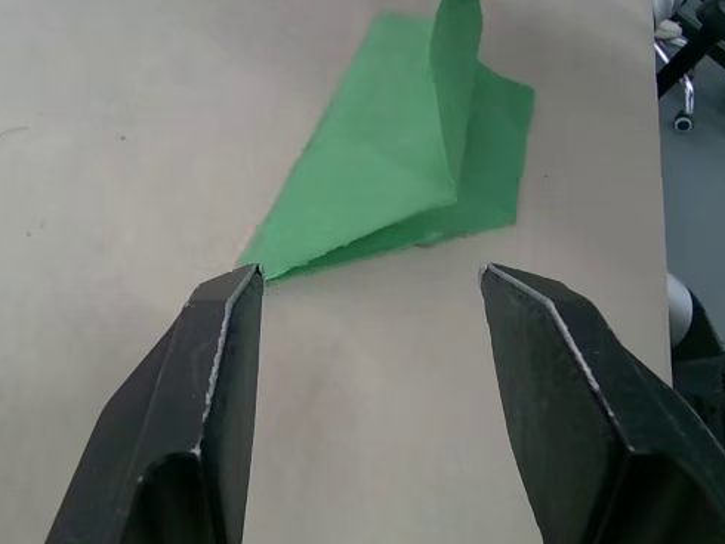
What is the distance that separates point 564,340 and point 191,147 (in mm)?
128

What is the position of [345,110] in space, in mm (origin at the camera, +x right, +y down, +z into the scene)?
(-6, -55, 196)

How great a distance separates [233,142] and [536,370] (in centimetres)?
12.3

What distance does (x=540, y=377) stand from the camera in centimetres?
7.8

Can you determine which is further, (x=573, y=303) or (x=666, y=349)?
(x=666, y=349)

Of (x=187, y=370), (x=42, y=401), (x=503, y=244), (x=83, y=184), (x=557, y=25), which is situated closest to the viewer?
(x=187, y=370)

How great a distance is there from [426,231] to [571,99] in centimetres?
11.5

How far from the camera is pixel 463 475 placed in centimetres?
14.3

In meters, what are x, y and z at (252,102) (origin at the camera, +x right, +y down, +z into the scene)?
(-0.036, -0.055, 0.184)

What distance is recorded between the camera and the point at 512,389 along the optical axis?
3.48 inches

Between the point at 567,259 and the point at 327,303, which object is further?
the point at 567,259

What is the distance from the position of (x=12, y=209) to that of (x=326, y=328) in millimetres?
83

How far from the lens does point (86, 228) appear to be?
5.56 inches

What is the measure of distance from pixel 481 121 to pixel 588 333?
158 mm

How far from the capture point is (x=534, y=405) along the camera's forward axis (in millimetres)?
80

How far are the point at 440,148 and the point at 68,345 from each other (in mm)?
126

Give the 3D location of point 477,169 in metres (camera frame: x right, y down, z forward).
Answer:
(0.039, -0.036, 0.202)

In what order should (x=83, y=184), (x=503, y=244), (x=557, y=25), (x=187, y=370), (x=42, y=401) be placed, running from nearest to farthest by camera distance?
(x=187, y=370) → (x=42, y=401) → (x=83, y=184) → (x=503, y=244) → (x=557, y=25)

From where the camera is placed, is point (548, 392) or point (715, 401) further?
point (715, 401)

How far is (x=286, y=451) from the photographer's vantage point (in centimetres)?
13.1

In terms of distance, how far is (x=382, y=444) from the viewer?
0.139 m

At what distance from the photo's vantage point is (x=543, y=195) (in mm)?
209

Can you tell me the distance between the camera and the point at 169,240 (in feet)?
0.484
